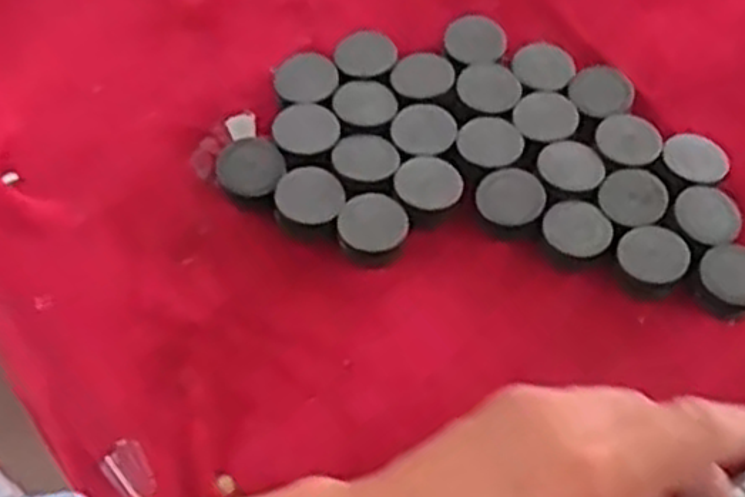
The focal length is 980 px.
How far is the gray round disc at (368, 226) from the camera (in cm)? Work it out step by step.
Endpoints: (336, 226), (410, 226)
Real span ≈ 3.5 cm
Span in the image = 410 - 336 = 74 px
Depth = focal length * real span / span in the image = 980 * 3.5 / 74 = 46.4 cm
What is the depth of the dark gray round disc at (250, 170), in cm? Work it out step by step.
Endpoints: (214, 170), (286, 170)
Real span ≈ 3.5 cm
Span in the image = 286 - 214 = 72 px
Depth = focal length * real span / span in the image = 980 * 3.5 / 72 = 47.6 cm
